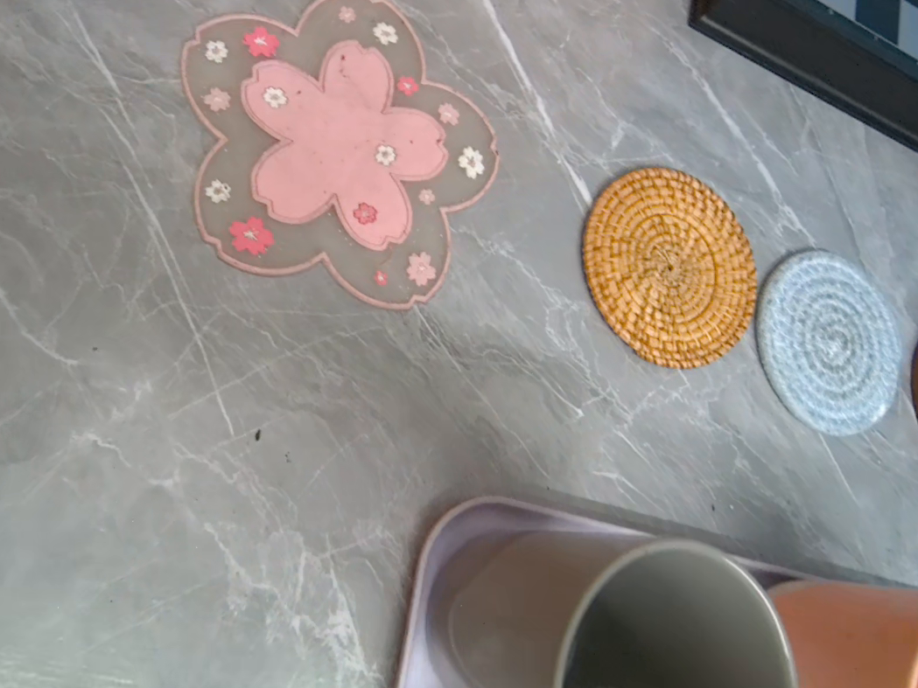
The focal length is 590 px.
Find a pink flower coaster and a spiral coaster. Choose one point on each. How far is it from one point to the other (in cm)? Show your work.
Pink flower coaster: at (344, 163), depth: about 28.3 cm
Spiral coaster: at (828, 337), depth: about 34.9 cm
Difference in the image plane: about 28.8 cm
Depth difference = 34.9 - 28.3 = 6.6 cm
Total distance = sqrt(difference in the image plane^2 + depth difference^2) = sqrt(28.8^2 + 6.6^2) = 29.5 cm
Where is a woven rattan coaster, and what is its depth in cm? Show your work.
Position in the image: (670, 261)
Edges: (615, 181), (724, 353)
Size in the image = sqrt((724 - 615)^2 + (353 - 181)^2) = 204 px
Real size: about 10.6 cm
Distance from the camera = focal length * real size / size in the image = 590 * 10.6 / 204 = 30.7 cm
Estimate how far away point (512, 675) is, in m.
0.179
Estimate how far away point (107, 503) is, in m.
0.234
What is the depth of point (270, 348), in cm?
26.1
